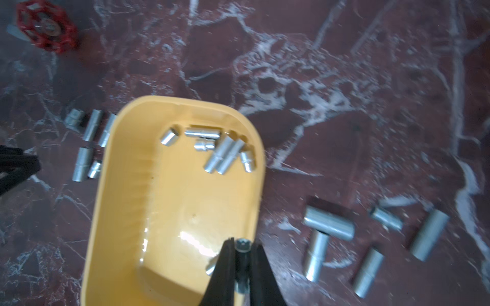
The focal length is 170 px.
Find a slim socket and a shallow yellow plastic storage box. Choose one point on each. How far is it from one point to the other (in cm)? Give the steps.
Slim socket: at (324, 221), depth ≈ 17.6 cm
Shallow yellow plastic storage box: at (169, 212), depth ≈ 22.9 cm
Difference across the image ≈ 18.1 cm
Depth difference = 22.9 − 17.6 = 5.3 cm
Straight-line distance = √(difference across the image² + depth difference²) = √(18.1² + 5.3²) = 18.9 cm
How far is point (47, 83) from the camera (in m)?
0.295
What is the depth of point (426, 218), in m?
0.170
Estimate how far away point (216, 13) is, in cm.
23.2
